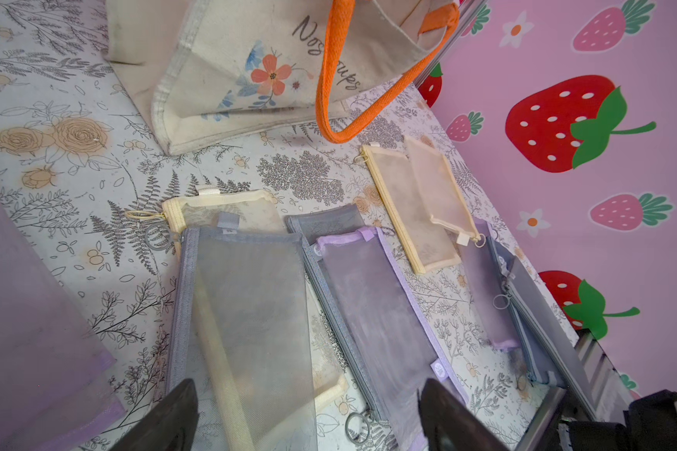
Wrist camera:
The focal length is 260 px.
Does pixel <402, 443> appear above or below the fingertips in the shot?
below
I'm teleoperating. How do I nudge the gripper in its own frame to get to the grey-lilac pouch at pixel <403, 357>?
right by 10.5 centimeters / down by 16.3 centimeters / forward by 15.2 centimeters
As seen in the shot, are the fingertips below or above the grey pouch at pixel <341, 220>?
below
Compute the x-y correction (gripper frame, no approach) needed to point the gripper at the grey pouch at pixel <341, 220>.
right by 3.9 centimeters / down by 5.3 centimeters
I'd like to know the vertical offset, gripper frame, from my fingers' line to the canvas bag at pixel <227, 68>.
up by 11.3 centimeters
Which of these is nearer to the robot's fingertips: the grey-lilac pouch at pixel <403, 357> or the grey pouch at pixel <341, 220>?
the grey-lilac pouch
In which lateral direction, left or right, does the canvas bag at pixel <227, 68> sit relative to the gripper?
left
